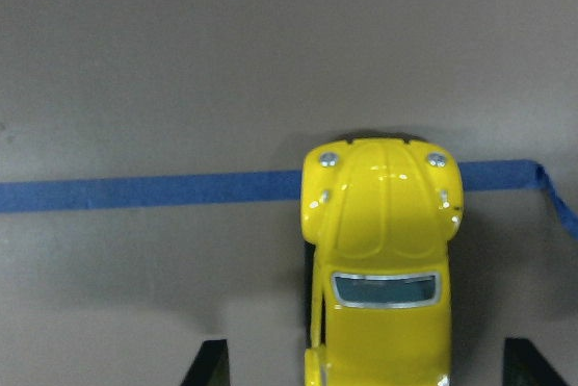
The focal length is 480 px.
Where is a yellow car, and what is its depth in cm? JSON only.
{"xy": [383, 199], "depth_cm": 14.0}
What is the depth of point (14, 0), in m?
0.149
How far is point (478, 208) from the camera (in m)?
0.167
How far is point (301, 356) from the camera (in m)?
0.176
